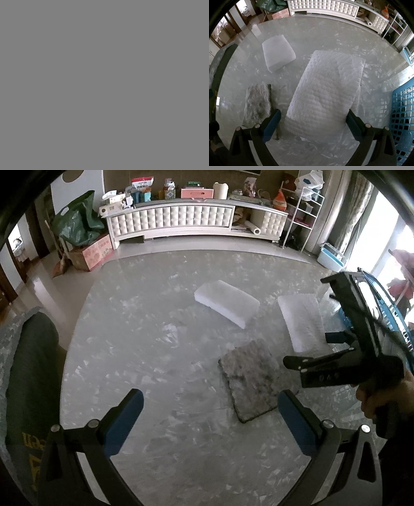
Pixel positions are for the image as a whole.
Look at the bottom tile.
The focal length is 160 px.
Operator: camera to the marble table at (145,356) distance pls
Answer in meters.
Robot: 0.196 meters
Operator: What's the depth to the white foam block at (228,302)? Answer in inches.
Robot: 9.1 inches
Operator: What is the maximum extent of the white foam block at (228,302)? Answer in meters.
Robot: 0.097 meters
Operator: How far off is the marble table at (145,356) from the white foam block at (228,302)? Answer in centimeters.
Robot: 14.1 centimeters
